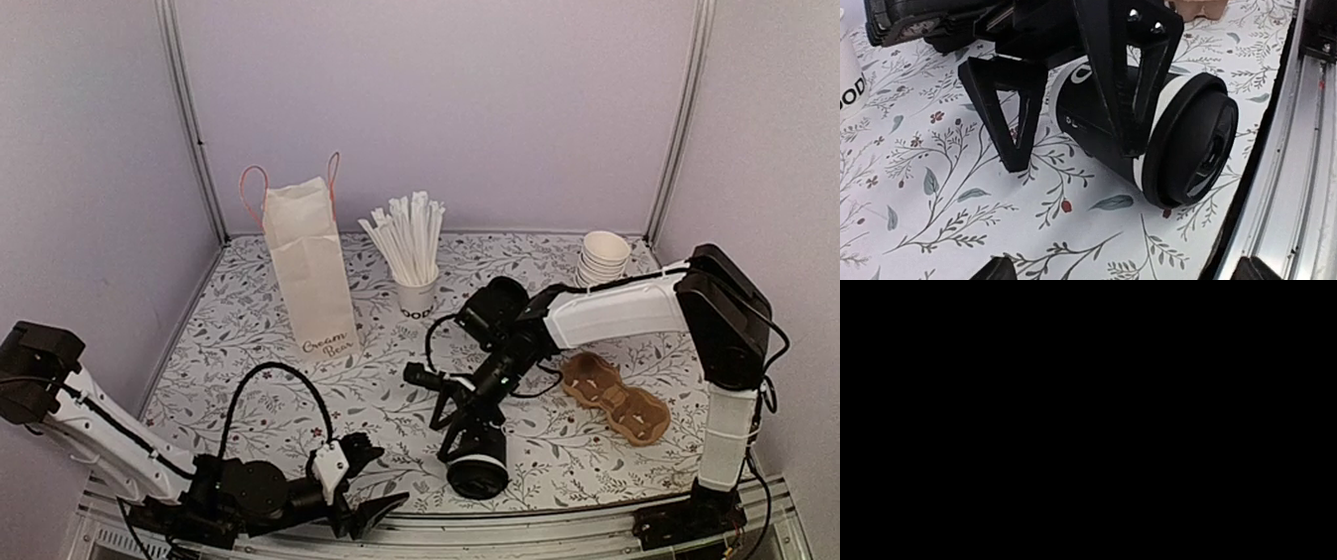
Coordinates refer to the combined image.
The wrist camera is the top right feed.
1. How far does the arm still need to advance before the fingertips are even with the takeout coffee at x=1192, y=134? Tell me briefly.
Roughly 3.7 inches.
2. From the wrist camera, does the takeout coffee at x=1192, y=134 show up left or right of the gripper? Tell me briefly.
Looks like right.
